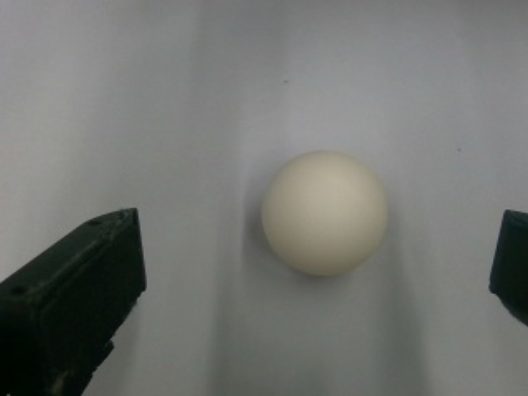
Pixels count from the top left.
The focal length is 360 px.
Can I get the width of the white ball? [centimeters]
3.9

